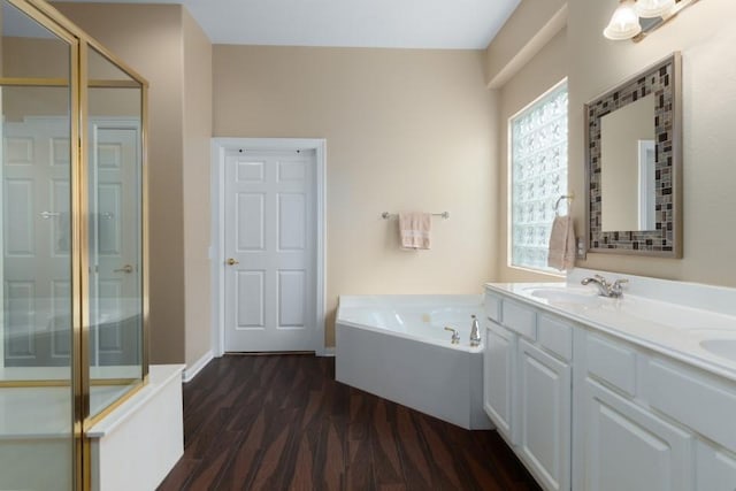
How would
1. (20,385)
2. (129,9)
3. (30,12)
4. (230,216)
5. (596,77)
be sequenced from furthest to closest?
(230,216)
(129,9)
(596,77)
(20,385)
(30,12)

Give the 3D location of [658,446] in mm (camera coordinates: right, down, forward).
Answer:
(725, 502, 991)

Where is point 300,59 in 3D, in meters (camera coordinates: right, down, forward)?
(-0.62, -1.73, 3.68)

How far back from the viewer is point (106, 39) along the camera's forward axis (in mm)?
2980

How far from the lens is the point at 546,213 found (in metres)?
3.00

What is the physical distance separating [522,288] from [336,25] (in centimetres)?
263

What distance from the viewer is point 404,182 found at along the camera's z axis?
3750 millimetres

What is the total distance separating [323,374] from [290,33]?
2.91m

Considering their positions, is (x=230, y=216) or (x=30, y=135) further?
(x=230, y=216)

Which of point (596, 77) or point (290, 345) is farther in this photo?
point (290, 345)

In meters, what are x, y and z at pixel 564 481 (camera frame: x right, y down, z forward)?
(0.69, 0.83, 1.40)

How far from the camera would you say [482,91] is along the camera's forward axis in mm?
3748

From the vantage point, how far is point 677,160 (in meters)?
1.52

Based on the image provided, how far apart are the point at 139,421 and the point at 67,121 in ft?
3.90

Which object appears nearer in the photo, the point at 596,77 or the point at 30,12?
the point at 30,12

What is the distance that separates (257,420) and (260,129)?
251 centimetres

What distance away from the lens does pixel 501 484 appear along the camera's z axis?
5.85ft

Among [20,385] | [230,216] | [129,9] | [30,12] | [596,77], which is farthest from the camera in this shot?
[230,216]

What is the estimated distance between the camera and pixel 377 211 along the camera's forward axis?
3.74m

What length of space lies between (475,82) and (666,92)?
237 cm

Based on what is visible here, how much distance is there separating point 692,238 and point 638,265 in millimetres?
299

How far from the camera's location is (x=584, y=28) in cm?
210

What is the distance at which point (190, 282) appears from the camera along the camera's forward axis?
312 cm
